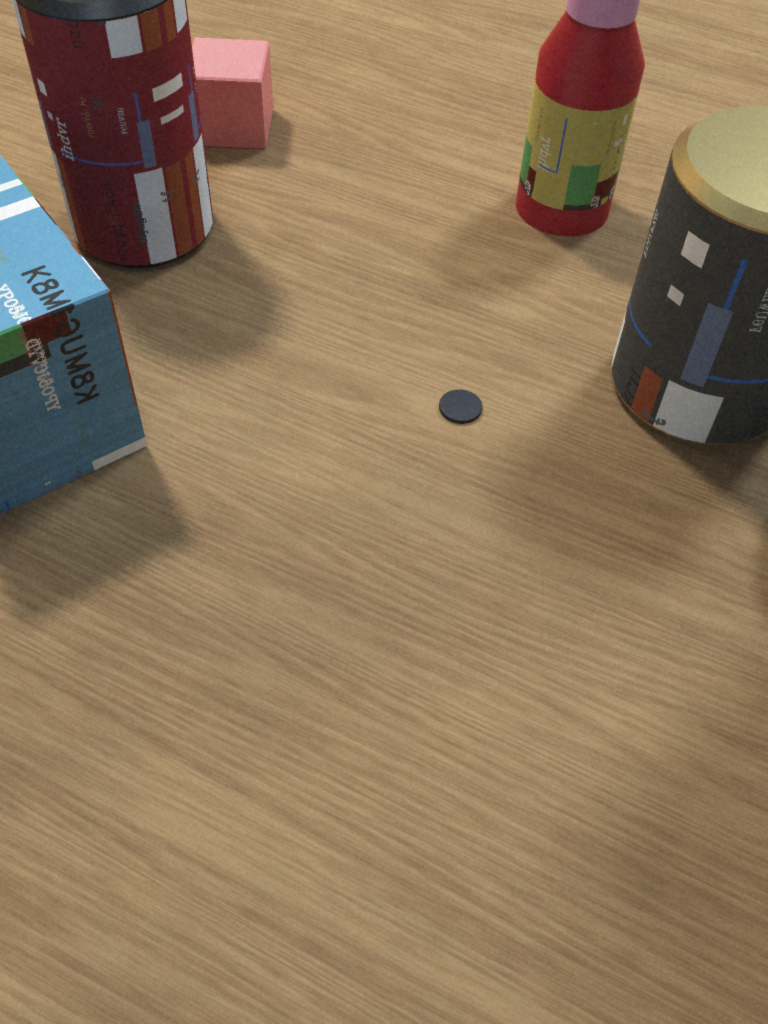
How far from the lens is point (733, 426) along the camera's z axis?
40.0 centimetres

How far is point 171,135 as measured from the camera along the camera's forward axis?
42.3cm

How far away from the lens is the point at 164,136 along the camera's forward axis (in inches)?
16.59

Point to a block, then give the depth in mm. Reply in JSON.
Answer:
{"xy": [234, 91], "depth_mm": 504}

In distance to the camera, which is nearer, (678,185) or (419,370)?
(678,185)

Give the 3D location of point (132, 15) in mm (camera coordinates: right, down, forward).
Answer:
(-93, -184, 378)

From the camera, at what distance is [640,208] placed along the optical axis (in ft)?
1.67

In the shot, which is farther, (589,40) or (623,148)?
(623,148)

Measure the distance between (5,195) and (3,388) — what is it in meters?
0.08

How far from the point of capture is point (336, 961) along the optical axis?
0.29 meters

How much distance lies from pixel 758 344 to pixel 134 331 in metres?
0.26

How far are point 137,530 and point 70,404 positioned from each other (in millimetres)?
52

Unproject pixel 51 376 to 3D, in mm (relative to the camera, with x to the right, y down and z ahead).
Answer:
(-115, -47, 351)

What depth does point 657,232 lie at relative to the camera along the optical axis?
1.207 feet

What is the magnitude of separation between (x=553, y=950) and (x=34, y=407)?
0.803ft

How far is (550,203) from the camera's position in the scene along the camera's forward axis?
48.1 cm

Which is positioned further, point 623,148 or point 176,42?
point 623,148

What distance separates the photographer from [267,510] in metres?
0.39
